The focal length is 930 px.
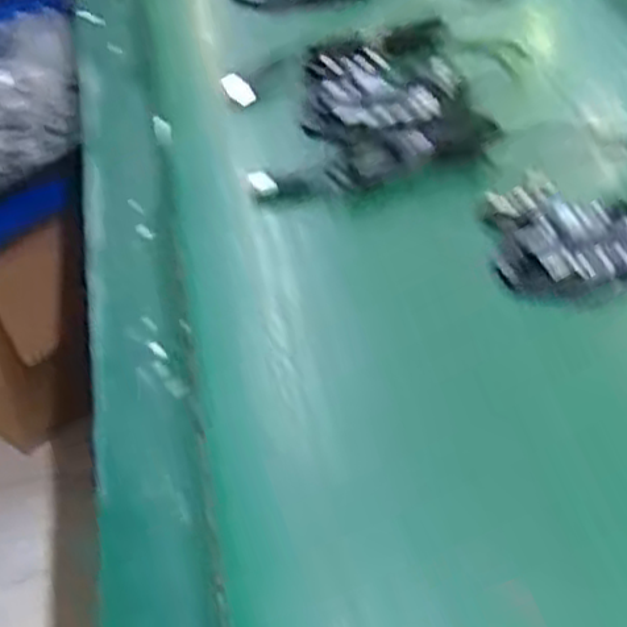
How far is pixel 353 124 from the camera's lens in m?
0.65

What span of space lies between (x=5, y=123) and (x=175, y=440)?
870 millimetres

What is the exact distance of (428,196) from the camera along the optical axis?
1.926ft

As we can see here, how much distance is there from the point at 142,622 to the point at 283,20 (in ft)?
1.74

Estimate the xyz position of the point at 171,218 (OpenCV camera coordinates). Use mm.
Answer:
(-90, -59, 588)

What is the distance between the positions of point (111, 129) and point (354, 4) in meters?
0.25

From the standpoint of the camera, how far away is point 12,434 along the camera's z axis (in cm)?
132.2

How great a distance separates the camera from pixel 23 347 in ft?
3.89

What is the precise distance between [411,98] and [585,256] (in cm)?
17.8

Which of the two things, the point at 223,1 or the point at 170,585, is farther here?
the point at 223,1

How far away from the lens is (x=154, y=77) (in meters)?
0.68

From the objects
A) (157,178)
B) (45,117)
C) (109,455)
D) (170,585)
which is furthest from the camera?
(45,117)

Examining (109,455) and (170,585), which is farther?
(109,455)

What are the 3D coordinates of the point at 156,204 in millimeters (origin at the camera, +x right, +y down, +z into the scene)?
(-100, -68, 590)

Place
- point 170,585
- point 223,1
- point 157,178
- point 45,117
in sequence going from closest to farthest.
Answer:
point 170,585
point 157,178
point 223,1
point 45,117

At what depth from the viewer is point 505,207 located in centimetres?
57.5

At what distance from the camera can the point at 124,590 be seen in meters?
0.39

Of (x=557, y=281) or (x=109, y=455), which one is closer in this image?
(x=109, y=455)

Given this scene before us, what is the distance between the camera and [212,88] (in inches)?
26.48

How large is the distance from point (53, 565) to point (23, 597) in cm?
5.6

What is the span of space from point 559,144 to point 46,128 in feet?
2.46

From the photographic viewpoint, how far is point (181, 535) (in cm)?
40.9

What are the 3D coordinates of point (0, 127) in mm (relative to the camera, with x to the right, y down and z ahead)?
(-395, -234, 1167)
